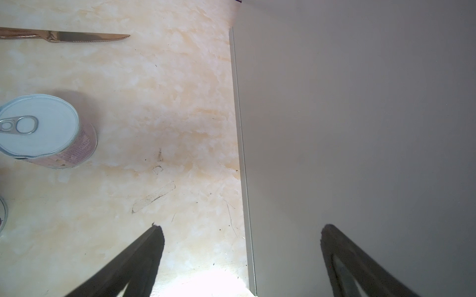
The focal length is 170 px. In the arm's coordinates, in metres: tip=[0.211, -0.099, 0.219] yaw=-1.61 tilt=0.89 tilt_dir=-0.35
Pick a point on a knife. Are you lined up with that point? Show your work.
Knife: pixel (64, 35)
Going straight down, the gripper lands at: (193, 219)
Error right in the picture ≈ -0.242 m
Error up in the picture ≈ 0.273 m
Picture right, in the arm's axes = (cos(yaw), sin(yaw)) = (cos(-1.61), sin(-1.61)) = (-0.039, -0.999)
Picture up, in the arm's axes = (-sin(yaw), cos(yaw)) = (0.999, -0.039)
Move = error right · picture right + error up · picture up = -0.242 · (-0.039, -0.999) + 0.273 · (0.999, -0.039) = (0.282, 0.231) m
Target = tip + move = (0.211, -0.099) + (0.282, 0.231) = (0.493, 0.132) m
Distance to move = √(0.282² + 0.231²) = 0.365 m
Lined up (within 0.02 m)? 0.365 ≥ 0.02, so no
